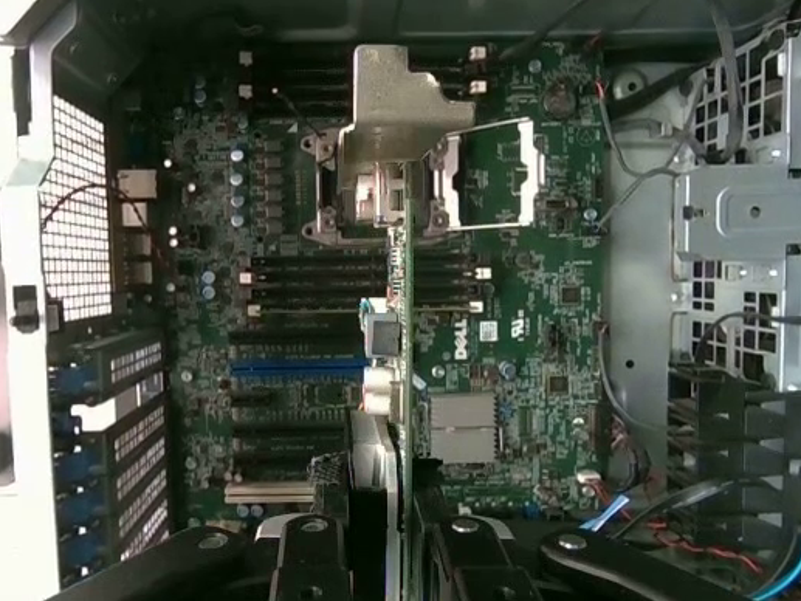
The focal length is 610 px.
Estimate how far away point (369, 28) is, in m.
0.375
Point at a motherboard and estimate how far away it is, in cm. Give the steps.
Location: (279, 250)
Edges: (155, 292), (601, 270)
Size in pixels = √((601 - 155)² + (292 - 270)²) = 447 px
Physical size ≈ 29.0 cm
Depth = focal length · physical size / size in pixels = 610 · 29.0 / 447 = 39.6 cm
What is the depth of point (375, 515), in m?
0.138
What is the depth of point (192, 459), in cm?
40.6
